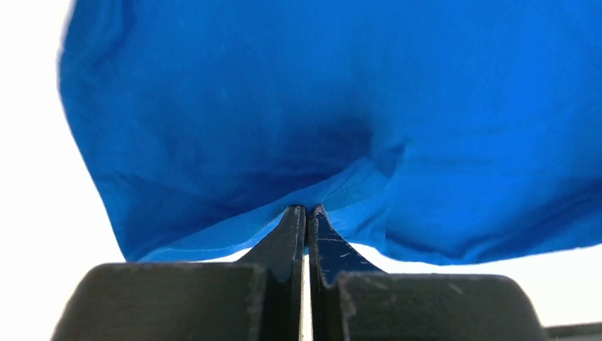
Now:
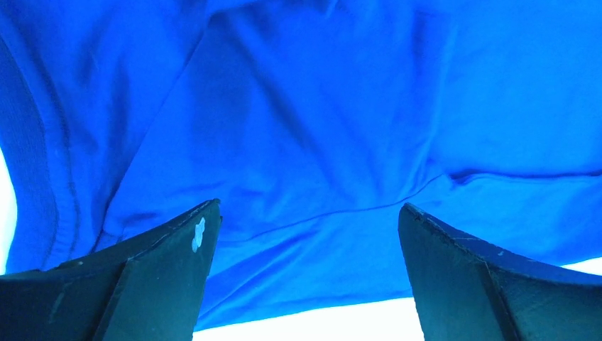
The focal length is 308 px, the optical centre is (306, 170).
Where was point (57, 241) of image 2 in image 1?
[96, 42]
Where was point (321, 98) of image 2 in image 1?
out of view
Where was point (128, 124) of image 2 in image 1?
out of view
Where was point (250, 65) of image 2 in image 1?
out of view
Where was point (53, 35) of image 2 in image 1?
out of view
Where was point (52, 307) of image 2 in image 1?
on the gripper
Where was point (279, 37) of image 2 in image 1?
out of view
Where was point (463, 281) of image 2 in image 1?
on the gripper
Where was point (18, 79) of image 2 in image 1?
out of view
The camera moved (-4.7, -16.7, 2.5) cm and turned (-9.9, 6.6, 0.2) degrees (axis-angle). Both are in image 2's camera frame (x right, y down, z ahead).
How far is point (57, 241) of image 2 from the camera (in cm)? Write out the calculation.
In image 1: (96, 42)
Lens distortion: small
With the camera's turn undone = (96, 42) rotated by (9.9, -6.6, -0.2) degrees = (13, -42)
Disparity in y = -42 - 241 = -283 px
Pixels from centre = -42 - 170 = -212 px
Depth = (focal length · move down - pixels from centre · move ahead) / disparity = (308 · (-16.7) - (-212) · 2.5) / (-283) = (-5143.6 - (-530)) / (-283) = -4613.6 / (-283) = 16.3 cm
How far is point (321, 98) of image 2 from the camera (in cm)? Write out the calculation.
In image 1: out of view, so can't triangulate
Depth by eye ≈ 17.9 cm
